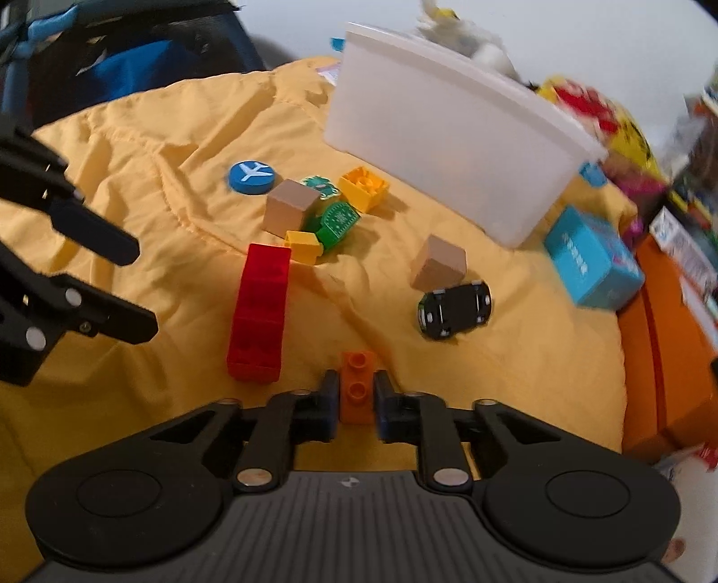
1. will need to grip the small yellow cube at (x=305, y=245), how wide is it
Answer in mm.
Roughly 25 mm
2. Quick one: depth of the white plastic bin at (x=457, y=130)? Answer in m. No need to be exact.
Roughly 0.26 m
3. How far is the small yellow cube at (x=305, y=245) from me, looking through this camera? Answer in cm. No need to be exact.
Roughly 20 cm
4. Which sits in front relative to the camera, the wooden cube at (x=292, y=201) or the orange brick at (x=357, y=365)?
The orange brick
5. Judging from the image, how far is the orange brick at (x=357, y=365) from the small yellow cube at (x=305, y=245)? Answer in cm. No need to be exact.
Roughly 9 cm
